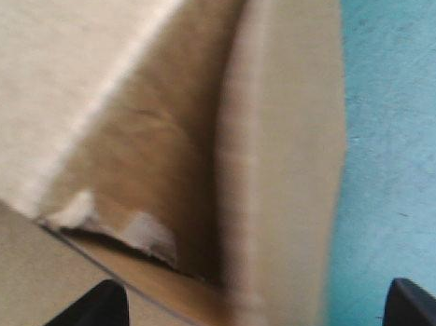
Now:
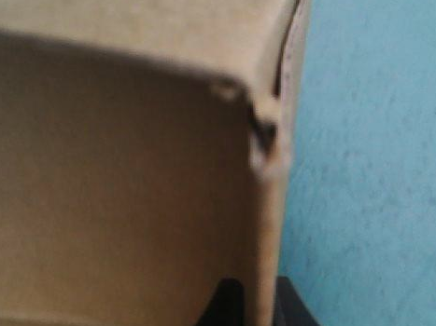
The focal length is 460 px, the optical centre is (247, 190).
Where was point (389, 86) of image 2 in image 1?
out of view
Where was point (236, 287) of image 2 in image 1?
on the gripper
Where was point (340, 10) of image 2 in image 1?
out of view
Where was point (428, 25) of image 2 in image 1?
out of view
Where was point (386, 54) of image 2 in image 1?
out of view
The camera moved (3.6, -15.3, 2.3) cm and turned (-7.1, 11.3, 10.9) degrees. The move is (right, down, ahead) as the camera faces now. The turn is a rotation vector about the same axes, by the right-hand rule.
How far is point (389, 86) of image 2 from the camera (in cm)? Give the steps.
Same point in image 1: out of view, so can't triangulate
Depth by eye ≈ 24.6 cm
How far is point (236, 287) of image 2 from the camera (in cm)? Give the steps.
Same point in image 1: it moves with the camera, so can't triangulate
Depth by eye ≈ 11.2 cm
